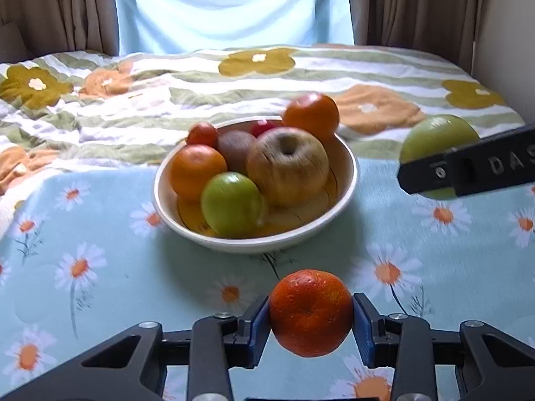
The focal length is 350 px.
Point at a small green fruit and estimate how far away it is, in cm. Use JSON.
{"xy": [232, 204], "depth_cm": 27.4}
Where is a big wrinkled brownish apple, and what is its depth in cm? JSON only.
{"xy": [287, 165], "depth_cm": 28.4}
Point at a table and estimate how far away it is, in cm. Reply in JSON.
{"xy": [86, 228], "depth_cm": 31.5}
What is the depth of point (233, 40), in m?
1.42
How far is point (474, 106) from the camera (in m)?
0.87
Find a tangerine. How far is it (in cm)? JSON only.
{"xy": [309, 310], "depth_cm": 12.8}
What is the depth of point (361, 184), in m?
0.36
